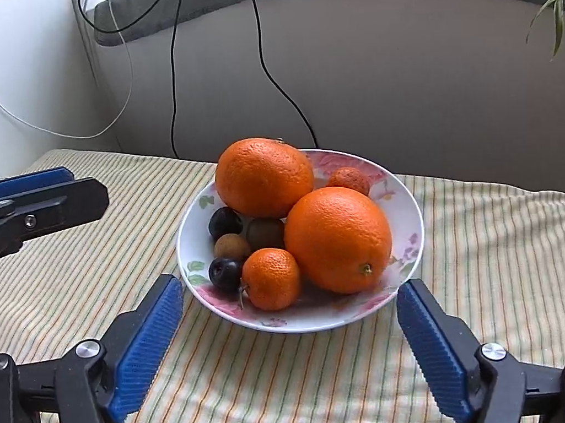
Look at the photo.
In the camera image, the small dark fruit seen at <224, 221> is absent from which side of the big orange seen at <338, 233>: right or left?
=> Right
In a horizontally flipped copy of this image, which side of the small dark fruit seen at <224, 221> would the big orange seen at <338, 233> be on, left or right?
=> Left
